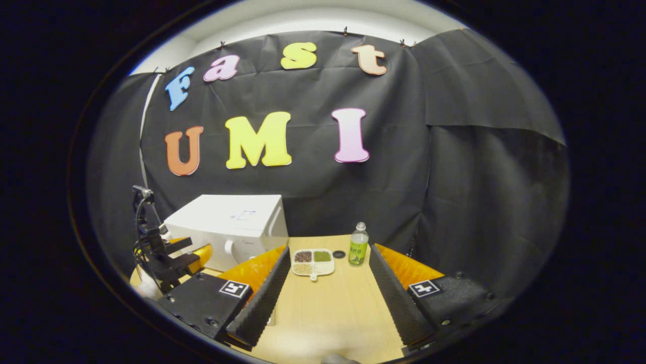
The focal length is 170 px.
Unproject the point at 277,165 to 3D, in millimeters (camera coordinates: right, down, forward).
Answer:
(-237, -116, 786)

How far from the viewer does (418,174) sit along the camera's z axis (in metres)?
0.806

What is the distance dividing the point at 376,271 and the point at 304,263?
0.528 metres

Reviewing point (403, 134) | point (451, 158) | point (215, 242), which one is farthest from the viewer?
point (403, 134)

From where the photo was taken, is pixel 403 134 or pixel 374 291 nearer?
pixel 374 291

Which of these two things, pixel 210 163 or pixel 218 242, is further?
pixel 210 163

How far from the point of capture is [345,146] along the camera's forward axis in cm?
76.2

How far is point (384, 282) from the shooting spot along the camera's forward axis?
9.2cm

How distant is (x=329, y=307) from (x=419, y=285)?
0.454 metres

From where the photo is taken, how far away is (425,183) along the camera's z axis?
82.5 cm

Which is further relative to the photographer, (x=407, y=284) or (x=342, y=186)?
(x=342, y=186)

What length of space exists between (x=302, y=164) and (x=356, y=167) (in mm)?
270

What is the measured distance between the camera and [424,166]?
792 millimetres

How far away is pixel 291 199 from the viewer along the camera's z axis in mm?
829

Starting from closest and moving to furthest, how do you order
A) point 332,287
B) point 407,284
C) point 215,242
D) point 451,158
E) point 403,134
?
point 407,284 < point 215,242 < point 332,287 < point 451,158 < point 403,134

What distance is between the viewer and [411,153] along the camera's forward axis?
0.777 m

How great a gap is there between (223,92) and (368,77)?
0.796 metres

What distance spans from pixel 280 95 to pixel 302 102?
0.122m

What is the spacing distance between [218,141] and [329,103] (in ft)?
2.029

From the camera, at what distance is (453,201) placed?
0.622 metres

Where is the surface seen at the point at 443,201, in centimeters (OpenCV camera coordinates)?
(64.0, 9.5, 68.9)

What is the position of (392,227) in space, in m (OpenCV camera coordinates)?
(0.421, 0.293, 0.902)

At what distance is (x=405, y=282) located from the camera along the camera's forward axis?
77 mm
